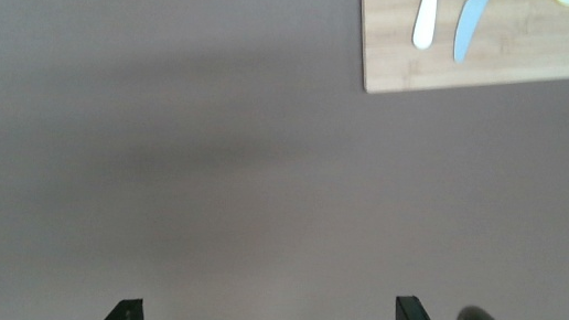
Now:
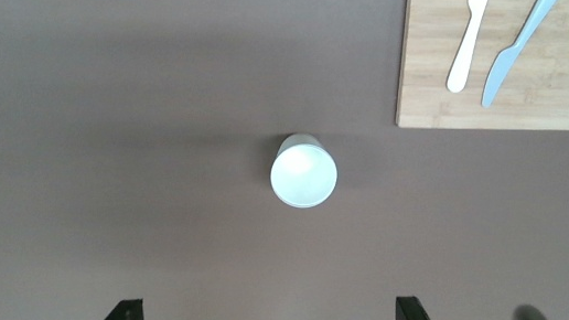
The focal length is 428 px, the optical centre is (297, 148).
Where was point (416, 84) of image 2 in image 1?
[379, 44]
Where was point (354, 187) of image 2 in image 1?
[329, 162]
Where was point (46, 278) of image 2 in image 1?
[24, 285]
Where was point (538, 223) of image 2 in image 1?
[533, 184]
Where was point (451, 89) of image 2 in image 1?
[418, 46]
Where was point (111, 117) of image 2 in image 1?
[67, 111]
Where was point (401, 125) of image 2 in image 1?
[370, 90]
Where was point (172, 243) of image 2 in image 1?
[146, 238]
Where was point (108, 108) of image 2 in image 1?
[62, 102]
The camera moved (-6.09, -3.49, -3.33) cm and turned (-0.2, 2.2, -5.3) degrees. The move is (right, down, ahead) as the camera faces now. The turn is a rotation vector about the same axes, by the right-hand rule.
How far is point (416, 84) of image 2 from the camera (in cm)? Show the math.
In image 1: (379, 44)
Lens distortion: small
Corrected for the turn = (379, 44) rotated by (0.2, -2.2, 5.3) degrees = (371, 50)
Disparity in x = 371 - 416 = -45 px
Pixels from centre = 371 - 297 = 74 px
Depth = (focal length · move right - pixels from centre · move ahead) / disparity = (428 · (-6.09) - 74 · (-3.33)) / (-45) = (-2606.52 - (-246.42)) / (-45) = -2360.1 / (-45) = 52.4 cm
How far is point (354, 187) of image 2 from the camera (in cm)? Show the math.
In image 1: (329, 162)
Lens distortion: small
Corrected for the turn = (329, 162) rotated by (0.2, -2.2, 5.3) degrees = (311, 163)
Disparity in x = 311 - 354 = -43 px
Pixels from centre = 311 - 297 = 14 px
Depth = (focal length · move right - pixels from centre · move ahead) / disparity = (428 · (-6.09) - 14 · (-3.33)) / (-43) = (-2606.52 - (-46.62)) / (-43) = -2559.9 / (-43) = 59.5 cm
